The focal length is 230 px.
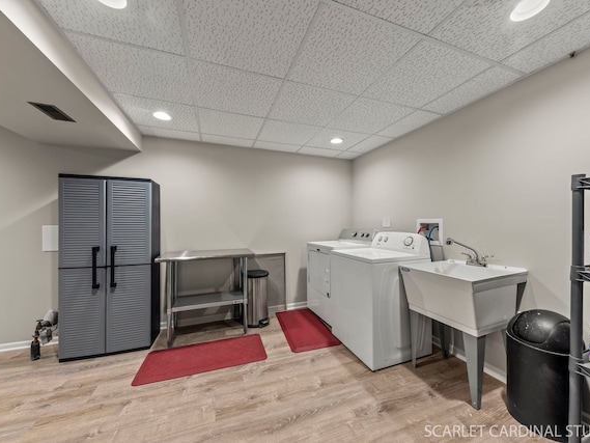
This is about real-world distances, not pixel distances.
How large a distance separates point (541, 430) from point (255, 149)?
3.74 metres

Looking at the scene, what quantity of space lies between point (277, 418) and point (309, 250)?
2.02m

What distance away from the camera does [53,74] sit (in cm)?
143

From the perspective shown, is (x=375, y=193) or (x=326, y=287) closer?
(x=326, y=287)

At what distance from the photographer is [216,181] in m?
3.26

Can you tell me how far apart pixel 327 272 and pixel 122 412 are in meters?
2.07

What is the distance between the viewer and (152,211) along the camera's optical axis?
2679 mm

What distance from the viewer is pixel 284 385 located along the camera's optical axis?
188 centimetres

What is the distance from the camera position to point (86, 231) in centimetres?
238

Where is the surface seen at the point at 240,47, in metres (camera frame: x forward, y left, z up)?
(1.45, 0.33, 1.07)

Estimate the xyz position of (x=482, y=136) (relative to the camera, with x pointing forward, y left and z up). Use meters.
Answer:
(1.98, -1.67, 0.75)

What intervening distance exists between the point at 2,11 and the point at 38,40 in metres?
0.21

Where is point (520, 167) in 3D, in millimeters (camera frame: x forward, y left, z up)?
(1710, -1745, 417)

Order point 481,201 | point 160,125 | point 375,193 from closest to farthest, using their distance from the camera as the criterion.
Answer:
point 481,201 < point 160,125 < point 375,193

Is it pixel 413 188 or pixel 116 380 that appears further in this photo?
pixel 413 188

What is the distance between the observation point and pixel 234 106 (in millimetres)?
2191

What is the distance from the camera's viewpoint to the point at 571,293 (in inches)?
47.1

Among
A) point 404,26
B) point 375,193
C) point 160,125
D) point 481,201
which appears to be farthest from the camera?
point 375,193

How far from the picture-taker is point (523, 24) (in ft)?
3.96

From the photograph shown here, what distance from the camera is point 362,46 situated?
1410 millimetres

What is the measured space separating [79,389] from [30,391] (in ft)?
1.17

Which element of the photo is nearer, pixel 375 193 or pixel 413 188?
pixel 413 188

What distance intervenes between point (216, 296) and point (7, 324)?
6.60ft
